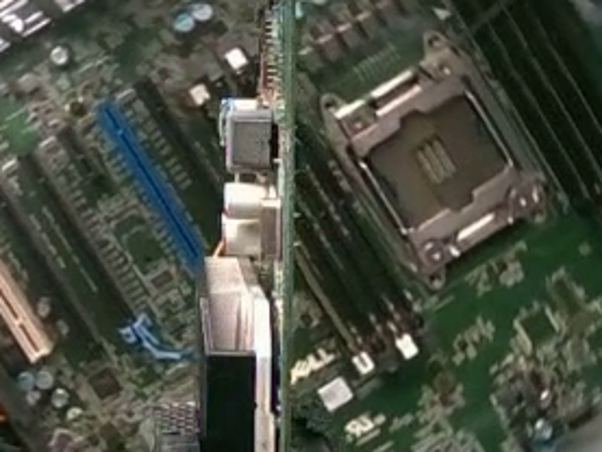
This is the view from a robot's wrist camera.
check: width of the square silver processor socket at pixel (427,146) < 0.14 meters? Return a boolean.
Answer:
True
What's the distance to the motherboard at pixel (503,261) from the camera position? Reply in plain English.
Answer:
The motherboard at pixel (503,261) is at a depth of 39.4 centimeters.
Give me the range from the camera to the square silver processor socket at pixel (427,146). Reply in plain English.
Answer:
The estimated depth of the square silver processor socket at pixel (427,146) from the camera is 39.1 centimeters.
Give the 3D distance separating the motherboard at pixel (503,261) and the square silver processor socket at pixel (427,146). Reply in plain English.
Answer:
From the motherboard at pixel (503,261) to the square silver processor socket at pixel (427,146) it is 6.4 centimeters.
